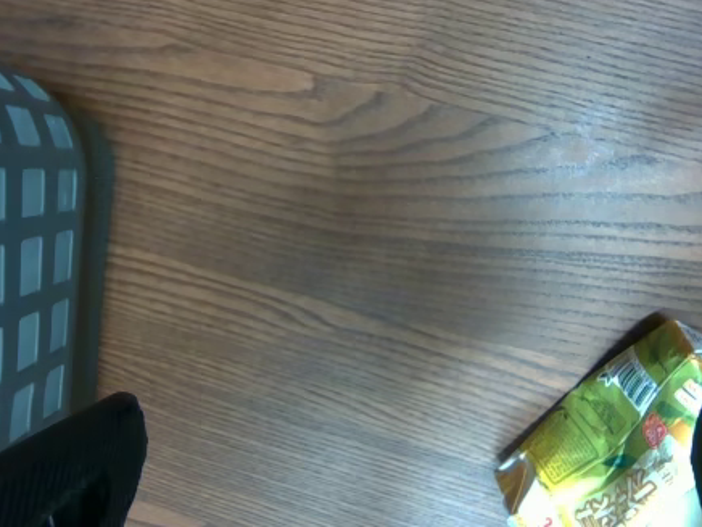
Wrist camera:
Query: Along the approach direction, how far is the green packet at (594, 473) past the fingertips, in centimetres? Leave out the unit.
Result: 11.0
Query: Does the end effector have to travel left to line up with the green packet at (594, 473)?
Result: no
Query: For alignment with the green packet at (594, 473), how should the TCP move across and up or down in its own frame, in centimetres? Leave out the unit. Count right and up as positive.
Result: 9.2, -14.5
